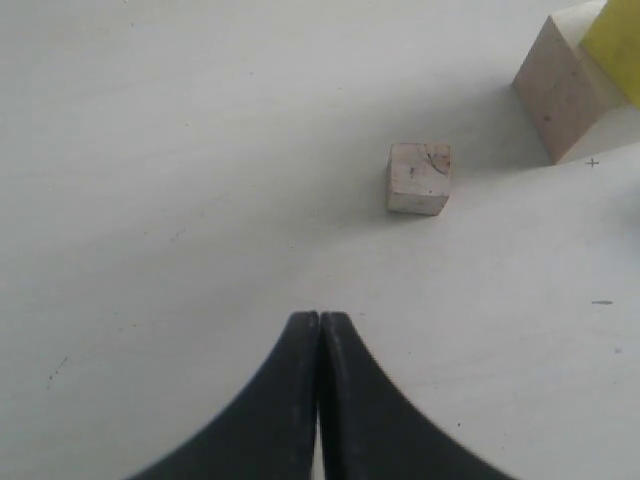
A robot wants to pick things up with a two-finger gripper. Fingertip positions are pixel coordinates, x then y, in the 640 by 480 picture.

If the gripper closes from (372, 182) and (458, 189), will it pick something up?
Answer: Yes

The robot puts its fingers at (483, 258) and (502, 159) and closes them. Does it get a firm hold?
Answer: No

